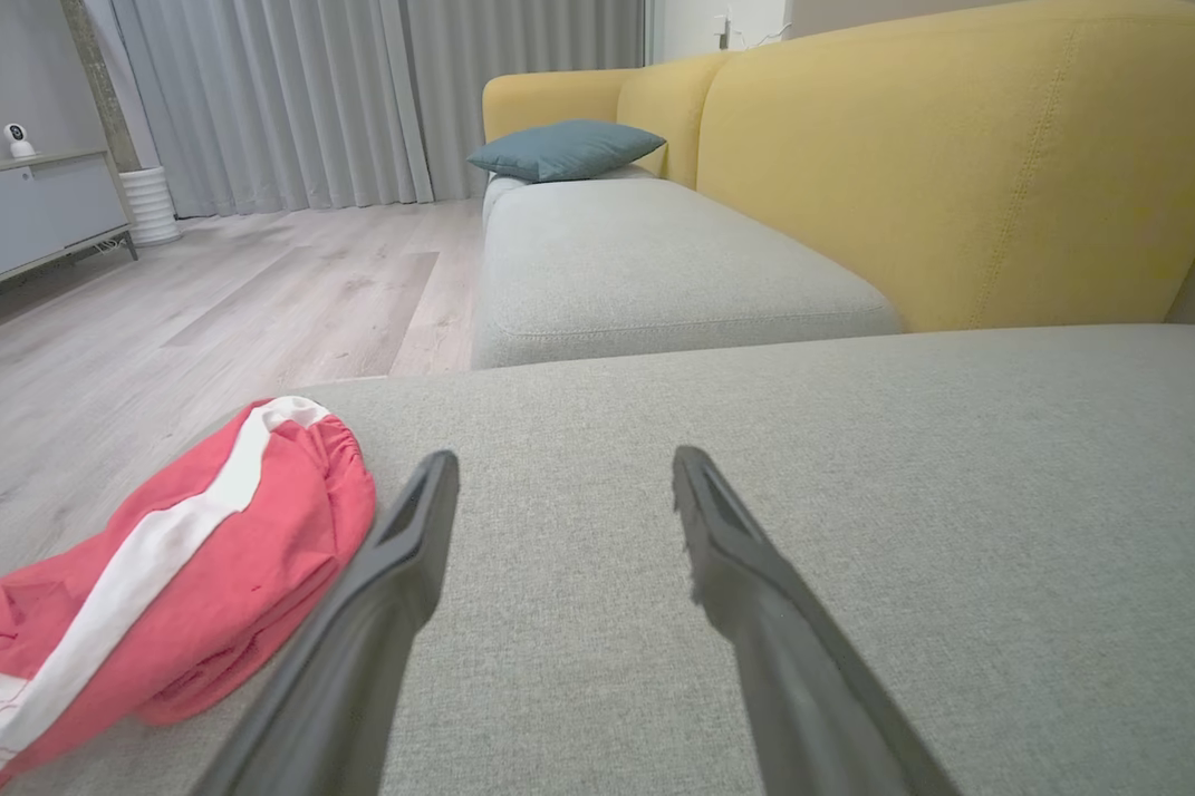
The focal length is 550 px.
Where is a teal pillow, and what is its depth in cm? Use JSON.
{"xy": [579, 147], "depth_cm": 162.3}
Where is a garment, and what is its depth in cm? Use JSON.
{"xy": [128, 627], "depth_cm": 19.9}
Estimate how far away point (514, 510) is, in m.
0.309
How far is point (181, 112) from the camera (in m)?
3.156
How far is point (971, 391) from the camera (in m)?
0.388
